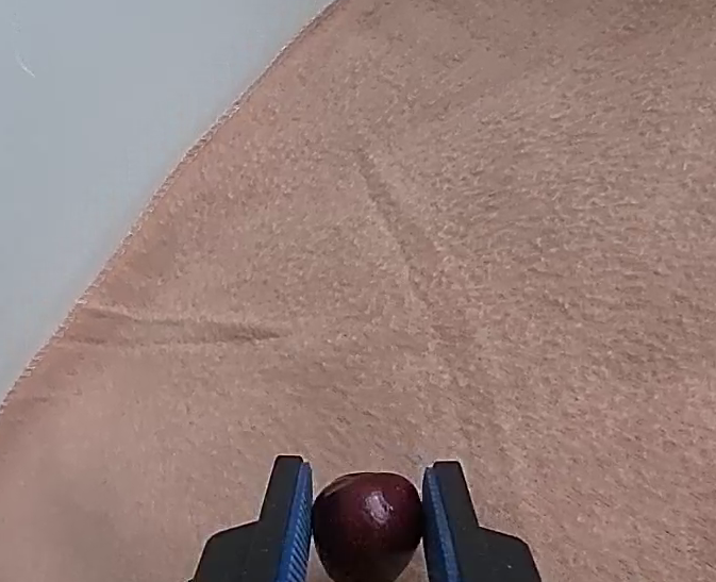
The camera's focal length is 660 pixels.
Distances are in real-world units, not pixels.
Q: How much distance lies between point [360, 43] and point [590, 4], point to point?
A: 8.8 centimeters
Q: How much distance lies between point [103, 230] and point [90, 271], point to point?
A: 1.7 centimeters
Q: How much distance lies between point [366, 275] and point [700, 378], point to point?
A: 9.3 centimeters
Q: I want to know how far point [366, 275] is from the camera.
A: 18.1 centimeters
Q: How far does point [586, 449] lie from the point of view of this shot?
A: 12.8 centimeters
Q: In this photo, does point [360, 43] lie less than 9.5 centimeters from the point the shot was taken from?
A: nope
